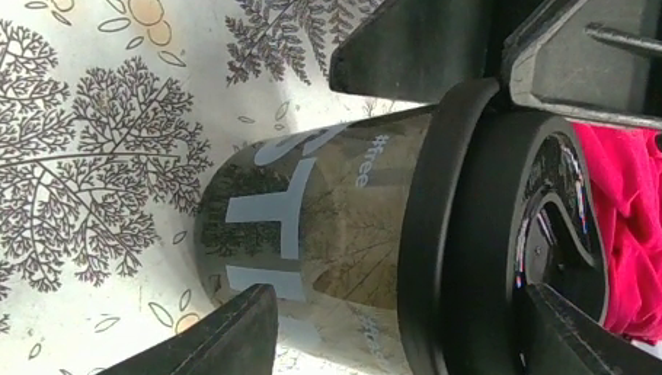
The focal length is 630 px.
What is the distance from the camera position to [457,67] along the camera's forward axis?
0.234 m

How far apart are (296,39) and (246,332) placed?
0.145m

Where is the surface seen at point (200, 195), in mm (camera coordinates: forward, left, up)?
(204, 40, -3)

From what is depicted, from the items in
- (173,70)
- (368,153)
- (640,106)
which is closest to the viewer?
(368,153)

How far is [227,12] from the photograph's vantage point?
21.4 cm

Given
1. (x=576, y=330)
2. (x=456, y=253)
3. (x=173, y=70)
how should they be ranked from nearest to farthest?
(x=576, y=330) < (x=456, y=253) < (x=173, y=70)

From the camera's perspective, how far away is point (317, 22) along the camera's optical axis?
0.813 feet

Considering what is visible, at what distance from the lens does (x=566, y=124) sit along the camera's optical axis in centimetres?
15.3

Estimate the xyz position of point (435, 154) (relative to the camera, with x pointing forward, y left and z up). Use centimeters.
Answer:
(13.5, -2.3, 0.7)

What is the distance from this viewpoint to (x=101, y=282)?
178mm

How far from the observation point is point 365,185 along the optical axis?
0.482 feet

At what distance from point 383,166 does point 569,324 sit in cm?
5.7

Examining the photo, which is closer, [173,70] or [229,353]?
[229,353]

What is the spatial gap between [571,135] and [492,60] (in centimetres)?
9.1

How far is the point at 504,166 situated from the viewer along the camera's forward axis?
0.132 m

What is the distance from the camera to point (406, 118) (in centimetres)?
15.5

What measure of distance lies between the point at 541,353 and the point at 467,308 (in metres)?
0.019

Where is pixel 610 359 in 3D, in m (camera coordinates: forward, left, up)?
(0.089, -0.042, -0.026)

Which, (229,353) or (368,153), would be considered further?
(368,153)

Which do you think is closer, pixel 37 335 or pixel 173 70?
pixel 37 335

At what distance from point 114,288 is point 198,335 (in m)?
0.081

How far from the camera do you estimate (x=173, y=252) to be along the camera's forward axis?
19.7 centimetres

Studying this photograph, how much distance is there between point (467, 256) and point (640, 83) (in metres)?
0.091
